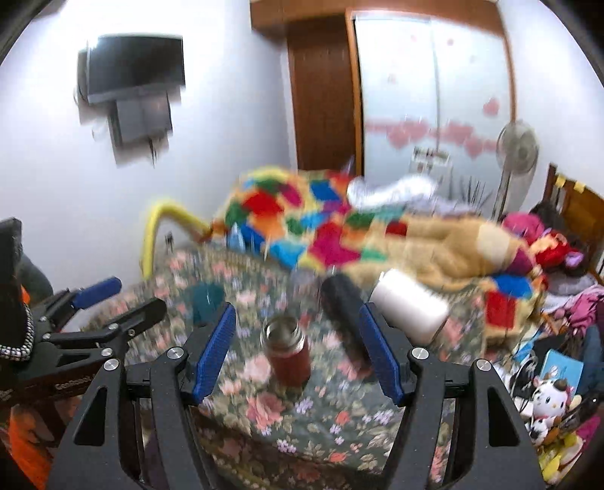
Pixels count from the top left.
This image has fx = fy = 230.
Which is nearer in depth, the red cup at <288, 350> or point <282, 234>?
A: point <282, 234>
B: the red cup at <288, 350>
B

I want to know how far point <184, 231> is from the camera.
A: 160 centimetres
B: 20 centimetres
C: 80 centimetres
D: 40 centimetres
A

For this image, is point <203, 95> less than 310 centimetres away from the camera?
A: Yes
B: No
A

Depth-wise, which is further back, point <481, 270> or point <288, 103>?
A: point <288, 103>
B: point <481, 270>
A

